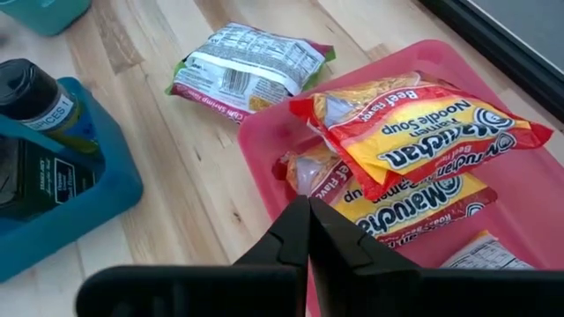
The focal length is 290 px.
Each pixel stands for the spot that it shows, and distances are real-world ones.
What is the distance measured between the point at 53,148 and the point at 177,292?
34.9 centimetres

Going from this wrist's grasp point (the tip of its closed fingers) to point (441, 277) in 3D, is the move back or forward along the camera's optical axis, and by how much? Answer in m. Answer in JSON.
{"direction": "back", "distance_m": 0.074}

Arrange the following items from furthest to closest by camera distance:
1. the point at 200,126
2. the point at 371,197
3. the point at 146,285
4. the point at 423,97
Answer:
the point at 200,126
the point at 423,97
the point at 371,197
the point at 146,285

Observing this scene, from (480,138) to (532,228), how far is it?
0.374ft

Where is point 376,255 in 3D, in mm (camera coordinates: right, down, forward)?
(21, 21, 62)

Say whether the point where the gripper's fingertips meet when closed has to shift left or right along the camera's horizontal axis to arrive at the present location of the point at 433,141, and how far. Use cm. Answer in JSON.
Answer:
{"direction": "right", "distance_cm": 8.1}

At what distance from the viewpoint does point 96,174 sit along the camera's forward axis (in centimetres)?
29.7

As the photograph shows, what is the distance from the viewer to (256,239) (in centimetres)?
25.5

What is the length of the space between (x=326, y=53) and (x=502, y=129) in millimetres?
172

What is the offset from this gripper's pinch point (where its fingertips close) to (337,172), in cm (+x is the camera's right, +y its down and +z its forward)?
(3.1, -0.9, 10.7)

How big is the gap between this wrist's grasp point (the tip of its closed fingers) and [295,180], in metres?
0.117

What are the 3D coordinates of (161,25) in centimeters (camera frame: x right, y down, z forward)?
(-15.7, -17.4, 37.1)

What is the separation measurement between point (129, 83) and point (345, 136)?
283 mm

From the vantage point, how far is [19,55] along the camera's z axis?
381 mm

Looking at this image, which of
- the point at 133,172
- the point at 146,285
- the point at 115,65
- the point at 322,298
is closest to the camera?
the point at 146,285

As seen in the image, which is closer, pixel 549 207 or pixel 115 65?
pixel 549 207

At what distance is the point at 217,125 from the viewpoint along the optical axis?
0.999 feet

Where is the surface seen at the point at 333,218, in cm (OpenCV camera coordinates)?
(1.5, 1.7, 8.3)

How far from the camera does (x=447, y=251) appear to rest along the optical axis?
0.232m

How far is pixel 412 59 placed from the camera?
0.238 m

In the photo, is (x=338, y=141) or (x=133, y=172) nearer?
(x=338, y=141)

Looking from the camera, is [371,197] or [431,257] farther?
[431,257]

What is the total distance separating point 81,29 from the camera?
38.7cm

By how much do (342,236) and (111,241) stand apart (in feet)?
0.892

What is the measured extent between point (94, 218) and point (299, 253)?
26.2 cm

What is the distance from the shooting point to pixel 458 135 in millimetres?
178

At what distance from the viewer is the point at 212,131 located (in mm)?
302
